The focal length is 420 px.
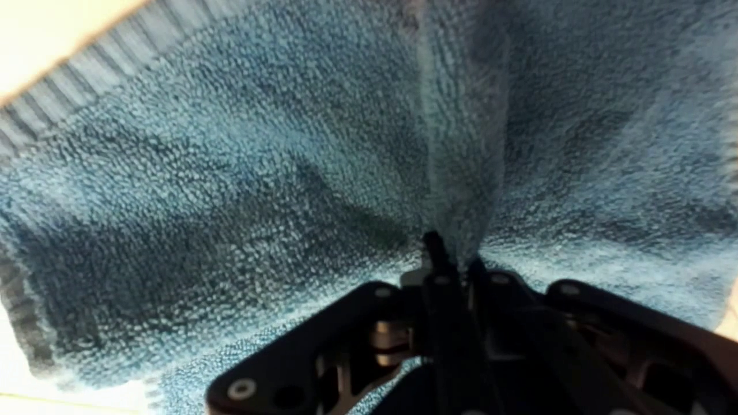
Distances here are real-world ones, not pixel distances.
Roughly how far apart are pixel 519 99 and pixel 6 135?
0.17 m

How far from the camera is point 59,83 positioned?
0.13 metres

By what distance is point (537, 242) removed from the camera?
16.2 centimetres

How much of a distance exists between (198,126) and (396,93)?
0.07m

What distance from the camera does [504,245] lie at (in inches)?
6.39

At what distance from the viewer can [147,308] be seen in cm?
15.4

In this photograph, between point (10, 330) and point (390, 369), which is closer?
point (390, 369)

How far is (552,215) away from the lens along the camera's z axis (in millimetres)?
159

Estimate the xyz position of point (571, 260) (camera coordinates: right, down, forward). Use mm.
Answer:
(79, 21, 169)

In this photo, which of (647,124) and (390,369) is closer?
(390,369)

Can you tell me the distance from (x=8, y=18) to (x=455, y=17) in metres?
0.13

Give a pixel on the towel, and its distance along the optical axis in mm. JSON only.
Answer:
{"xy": [230, 144], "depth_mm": 140}

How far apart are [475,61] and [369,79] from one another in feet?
0.11

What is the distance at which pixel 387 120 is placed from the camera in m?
0.14

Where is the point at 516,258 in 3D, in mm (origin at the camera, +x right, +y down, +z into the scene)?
(57, 19, 165)

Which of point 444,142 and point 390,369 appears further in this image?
point 444,142

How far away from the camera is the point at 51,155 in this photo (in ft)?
0.44

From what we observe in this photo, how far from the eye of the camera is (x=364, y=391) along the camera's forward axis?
11.5cm
